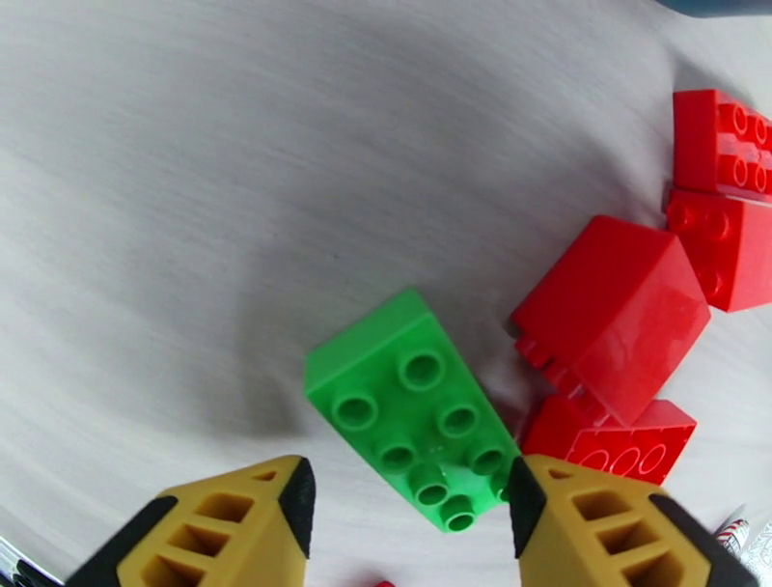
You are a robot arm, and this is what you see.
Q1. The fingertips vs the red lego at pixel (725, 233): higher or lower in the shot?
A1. lower

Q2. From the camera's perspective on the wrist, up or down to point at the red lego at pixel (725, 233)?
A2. up

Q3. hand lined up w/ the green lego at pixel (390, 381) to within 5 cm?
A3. yes

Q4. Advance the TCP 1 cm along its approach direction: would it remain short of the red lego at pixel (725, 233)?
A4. yes

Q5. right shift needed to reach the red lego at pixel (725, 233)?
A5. yes

